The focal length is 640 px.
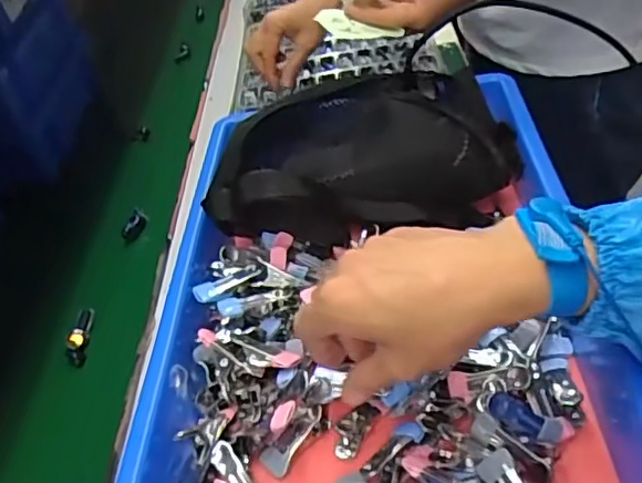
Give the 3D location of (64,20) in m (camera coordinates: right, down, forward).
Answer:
(-0.325, -0.280, 0.811)

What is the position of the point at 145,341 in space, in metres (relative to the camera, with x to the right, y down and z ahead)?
(-0.146, 0.083, 0.532)

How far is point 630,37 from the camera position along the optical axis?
2.069ft

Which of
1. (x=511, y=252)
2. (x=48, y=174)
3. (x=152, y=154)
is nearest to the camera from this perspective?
(x=511, y=252)

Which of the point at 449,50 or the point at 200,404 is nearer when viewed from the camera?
the point at 200,404

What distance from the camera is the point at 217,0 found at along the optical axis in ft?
3.587

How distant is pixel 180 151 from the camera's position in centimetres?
83.0

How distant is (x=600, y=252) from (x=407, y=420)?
0.172m

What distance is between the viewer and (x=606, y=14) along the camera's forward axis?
0.612m

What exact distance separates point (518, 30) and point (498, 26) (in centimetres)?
2.2

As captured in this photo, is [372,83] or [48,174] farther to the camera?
[48,174]

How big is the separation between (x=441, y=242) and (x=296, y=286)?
6.44 inches

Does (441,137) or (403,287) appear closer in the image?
(403,287)

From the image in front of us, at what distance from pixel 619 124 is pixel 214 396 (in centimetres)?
50.7

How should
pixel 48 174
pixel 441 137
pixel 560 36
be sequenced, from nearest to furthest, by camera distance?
pixel 441 137
pixel 560 36
pixel 48 174

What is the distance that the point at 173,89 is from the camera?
905 millimetres

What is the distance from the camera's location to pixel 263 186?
463 mm

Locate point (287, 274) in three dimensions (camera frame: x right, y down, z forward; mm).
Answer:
(-25, 24, 474)

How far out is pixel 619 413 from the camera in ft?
1.282

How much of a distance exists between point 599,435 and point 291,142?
1.161 feet

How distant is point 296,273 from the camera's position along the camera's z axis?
1.589 ft

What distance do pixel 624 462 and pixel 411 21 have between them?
1.345 ft

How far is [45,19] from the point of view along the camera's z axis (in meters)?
0.770
